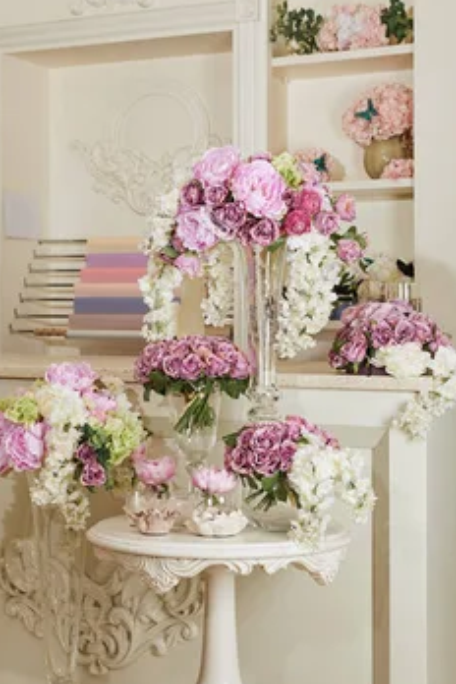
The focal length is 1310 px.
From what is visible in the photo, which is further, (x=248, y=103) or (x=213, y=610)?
(x=248, y=103)

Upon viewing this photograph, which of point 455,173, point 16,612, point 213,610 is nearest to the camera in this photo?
point 213,610

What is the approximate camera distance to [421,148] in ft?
15.3

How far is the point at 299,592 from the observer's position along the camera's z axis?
3122 millimetres

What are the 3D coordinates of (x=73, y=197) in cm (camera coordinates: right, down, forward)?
(-67, -62, 565)

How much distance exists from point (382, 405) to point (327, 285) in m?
0.35

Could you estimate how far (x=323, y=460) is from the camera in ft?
8.37

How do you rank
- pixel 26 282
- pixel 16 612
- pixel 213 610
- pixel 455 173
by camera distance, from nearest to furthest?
pixel 213 610 → pixel 16 612 → pixel 455 173 → pixel 26 282

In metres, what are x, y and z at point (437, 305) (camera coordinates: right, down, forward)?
(0.73, -0.13, 4.61)

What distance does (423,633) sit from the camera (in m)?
2.97

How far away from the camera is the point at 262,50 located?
16.0 feet

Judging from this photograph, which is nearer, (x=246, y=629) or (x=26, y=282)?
(x=246, y=629)

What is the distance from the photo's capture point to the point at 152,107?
17.9ft

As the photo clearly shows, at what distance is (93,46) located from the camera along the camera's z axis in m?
5.22

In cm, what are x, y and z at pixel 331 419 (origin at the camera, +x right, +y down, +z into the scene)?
(24, 18, 308)

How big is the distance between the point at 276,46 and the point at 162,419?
2148 mm

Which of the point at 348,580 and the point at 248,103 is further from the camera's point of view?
the point at 248,103

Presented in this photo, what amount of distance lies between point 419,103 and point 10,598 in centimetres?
230

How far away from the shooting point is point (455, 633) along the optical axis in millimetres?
3134

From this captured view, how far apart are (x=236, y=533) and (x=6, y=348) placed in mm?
2949

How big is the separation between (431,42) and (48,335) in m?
1.88

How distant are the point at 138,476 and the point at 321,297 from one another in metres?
0.55

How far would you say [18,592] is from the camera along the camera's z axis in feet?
11.4
